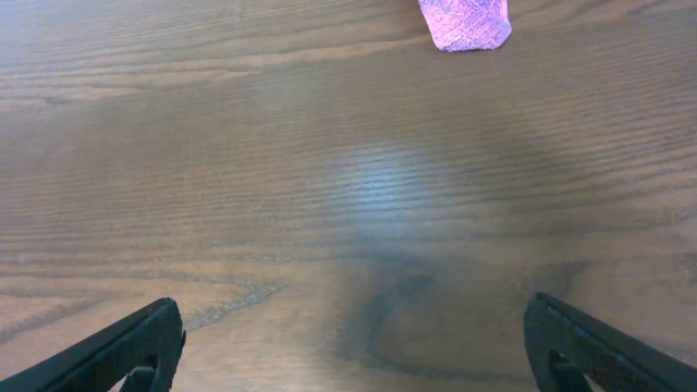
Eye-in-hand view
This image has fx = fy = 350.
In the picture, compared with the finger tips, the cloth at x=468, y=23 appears higher.
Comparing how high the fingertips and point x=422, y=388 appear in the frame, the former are higher.
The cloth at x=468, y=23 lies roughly 0.238 m from the fingertips.
